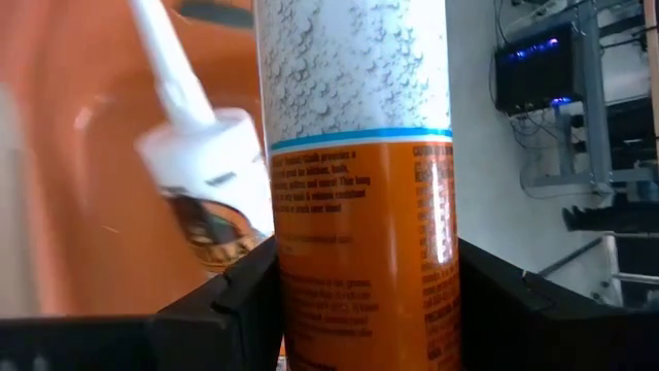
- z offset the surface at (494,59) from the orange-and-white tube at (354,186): 2.24 metres
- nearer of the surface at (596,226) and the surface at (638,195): the surface at (638,195)
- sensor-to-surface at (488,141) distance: 2.14 metres
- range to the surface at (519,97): 2.15 metres
